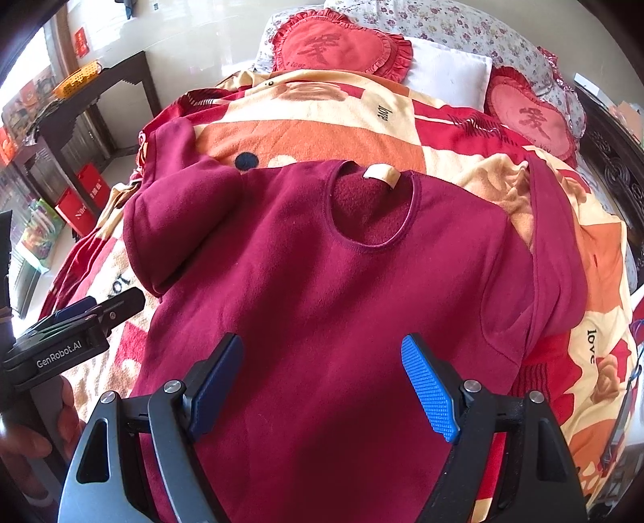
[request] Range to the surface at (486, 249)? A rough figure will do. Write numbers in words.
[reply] Twenty centimetres.
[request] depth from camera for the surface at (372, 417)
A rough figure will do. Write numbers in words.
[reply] Sixteen centimetres.
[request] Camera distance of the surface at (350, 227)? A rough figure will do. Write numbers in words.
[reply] Twenty-three centimetres.
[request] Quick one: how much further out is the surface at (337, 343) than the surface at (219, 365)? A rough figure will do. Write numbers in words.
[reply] Ten centimetres.
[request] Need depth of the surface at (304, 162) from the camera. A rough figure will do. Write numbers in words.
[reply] Twenty-six centimetres.
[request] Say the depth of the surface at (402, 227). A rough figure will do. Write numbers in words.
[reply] Twenty-three centimetres.
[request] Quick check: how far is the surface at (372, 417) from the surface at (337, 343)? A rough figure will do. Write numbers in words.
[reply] Seven centimetres.
